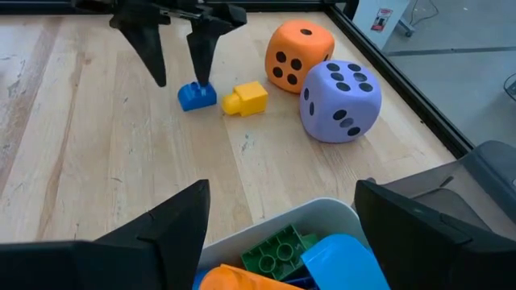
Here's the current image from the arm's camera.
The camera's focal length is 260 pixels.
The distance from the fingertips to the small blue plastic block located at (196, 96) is 26.1 centimetres.
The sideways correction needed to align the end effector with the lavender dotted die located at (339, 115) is 8.2 centimetres to the right.
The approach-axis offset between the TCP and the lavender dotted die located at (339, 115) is 19.8 centimetres.
